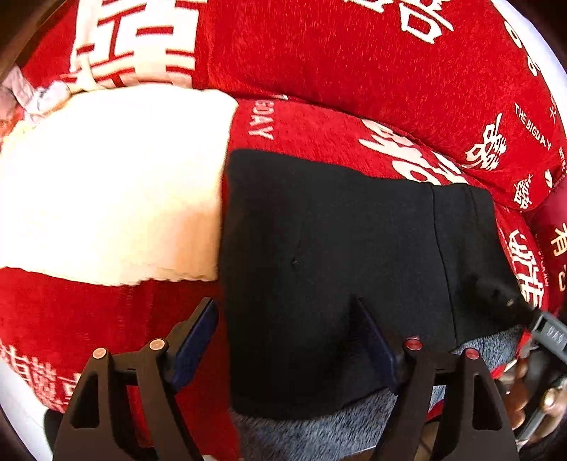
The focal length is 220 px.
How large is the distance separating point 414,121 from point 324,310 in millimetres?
438

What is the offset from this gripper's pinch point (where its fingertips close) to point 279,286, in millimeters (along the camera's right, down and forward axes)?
(-3, -11, -20)

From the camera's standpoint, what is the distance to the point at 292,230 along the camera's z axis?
122mm

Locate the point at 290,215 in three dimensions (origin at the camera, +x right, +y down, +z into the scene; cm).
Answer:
(0.3, -1.4, 12.6)

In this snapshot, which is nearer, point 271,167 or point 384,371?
point 384,371

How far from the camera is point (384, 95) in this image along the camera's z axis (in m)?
0.304

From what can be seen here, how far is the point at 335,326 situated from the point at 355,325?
0.011m

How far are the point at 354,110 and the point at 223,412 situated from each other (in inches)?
18.93

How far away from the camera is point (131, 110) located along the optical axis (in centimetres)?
22.7

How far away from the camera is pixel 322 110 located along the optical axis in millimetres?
345

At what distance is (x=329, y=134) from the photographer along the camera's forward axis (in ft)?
0.993

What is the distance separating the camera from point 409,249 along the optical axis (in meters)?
0.140

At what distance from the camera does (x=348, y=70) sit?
0.274 meters

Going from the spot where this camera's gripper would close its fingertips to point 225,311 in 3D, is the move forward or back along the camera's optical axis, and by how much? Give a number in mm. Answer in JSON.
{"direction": "back", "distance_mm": 24}

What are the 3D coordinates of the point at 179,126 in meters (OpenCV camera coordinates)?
(-0.141, -0.152, 0.239)

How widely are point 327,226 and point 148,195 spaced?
174 mm

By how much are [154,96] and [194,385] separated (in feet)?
1.312

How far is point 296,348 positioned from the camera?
0.325 feet

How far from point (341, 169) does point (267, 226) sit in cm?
7.7

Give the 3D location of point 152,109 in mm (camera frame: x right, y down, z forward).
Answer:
(-200, -198, 241)

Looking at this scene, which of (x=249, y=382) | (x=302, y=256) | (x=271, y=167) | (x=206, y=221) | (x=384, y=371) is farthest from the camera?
(x=206, y=221)

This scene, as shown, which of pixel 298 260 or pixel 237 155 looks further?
pixel 237 155

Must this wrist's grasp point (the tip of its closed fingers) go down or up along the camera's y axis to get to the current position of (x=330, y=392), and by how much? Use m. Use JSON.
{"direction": "down", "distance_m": 0.044}

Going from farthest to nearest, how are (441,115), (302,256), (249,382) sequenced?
(441,115) → (302,256) → (249,382)

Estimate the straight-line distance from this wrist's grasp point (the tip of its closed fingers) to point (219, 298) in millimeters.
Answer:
58

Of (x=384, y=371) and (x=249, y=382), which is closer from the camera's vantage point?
(x=384, y=371)

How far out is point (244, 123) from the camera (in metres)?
0.281
